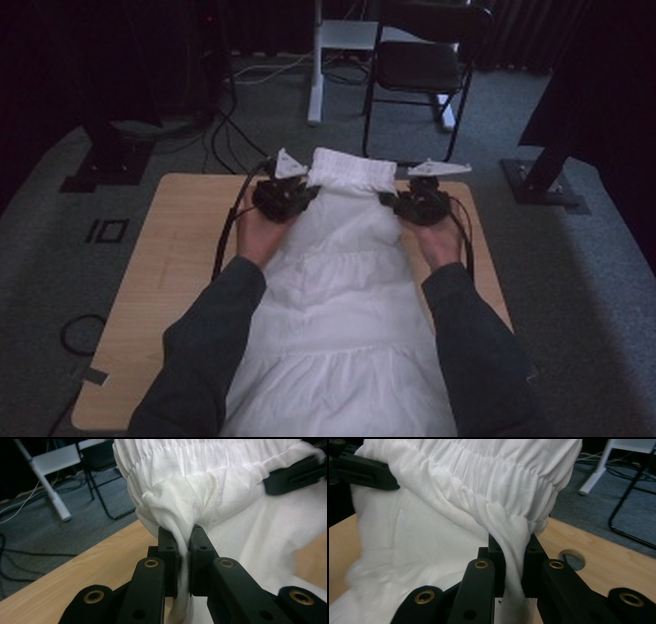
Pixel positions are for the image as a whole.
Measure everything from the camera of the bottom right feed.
distance camera to the spot at (608,557):
32 centimeters
Distance (the spot at (368,464), the spot at (481,555)):
14 centimeters
the spot at (481,555) distance from viewpoint:
8 centimeters
viewer distance to the spot at (368,464):
15 centimeters
farther from camera (the spot at (633,461) vs the spot at (421,506)):
the spot at (633,461)
the spot at (576,504) z-depth:
134 centimeters
